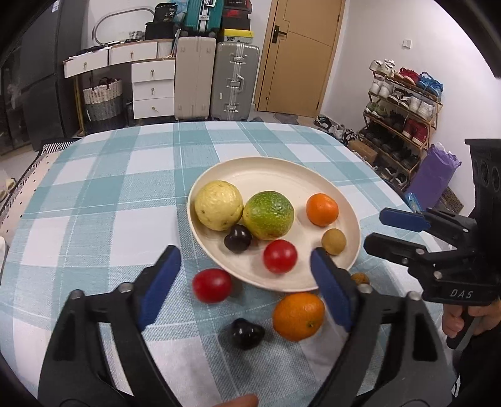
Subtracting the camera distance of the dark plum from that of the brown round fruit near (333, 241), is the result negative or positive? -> positive
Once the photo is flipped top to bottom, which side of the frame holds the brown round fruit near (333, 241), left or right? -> right
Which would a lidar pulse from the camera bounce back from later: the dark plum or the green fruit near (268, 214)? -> the green fruit
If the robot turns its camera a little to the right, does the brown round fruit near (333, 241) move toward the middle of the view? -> yes
